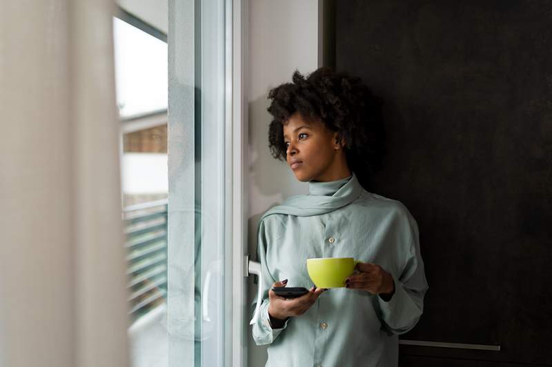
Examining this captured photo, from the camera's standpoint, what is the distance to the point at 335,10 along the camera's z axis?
5.72 feet

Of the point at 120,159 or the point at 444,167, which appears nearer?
the point at 120,159

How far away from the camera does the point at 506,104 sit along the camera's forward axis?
135 cm

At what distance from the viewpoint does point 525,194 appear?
1339 mm

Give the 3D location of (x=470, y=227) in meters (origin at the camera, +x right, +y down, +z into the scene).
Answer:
(0.56, 0.13, 1.38)

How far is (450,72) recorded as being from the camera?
1.39 metres

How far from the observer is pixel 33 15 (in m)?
0.48

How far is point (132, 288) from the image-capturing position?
2.71 ft

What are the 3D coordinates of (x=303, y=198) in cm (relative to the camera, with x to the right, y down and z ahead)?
(8, 4, 139)

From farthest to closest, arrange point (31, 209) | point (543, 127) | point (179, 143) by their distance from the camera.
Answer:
point (543, 127) > point (179, 143) > point (31, 209)

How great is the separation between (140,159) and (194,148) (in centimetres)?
34

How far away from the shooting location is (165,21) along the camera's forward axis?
1011 millimetres

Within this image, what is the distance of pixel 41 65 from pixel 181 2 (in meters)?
0.70

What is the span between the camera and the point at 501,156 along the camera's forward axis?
135 cm

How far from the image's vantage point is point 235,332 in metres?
1.49

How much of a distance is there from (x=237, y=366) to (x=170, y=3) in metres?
1.06

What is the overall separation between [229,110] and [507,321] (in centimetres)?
100

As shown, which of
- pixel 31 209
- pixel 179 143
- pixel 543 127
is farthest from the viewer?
pixel 543 127

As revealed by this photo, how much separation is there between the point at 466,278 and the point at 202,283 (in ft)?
2.45

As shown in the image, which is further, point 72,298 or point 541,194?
point 541,194

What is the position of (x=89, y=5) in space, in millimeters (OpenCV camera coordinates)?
(-202, -193, 525)

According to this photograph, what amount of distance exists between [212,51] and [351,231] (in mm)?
636
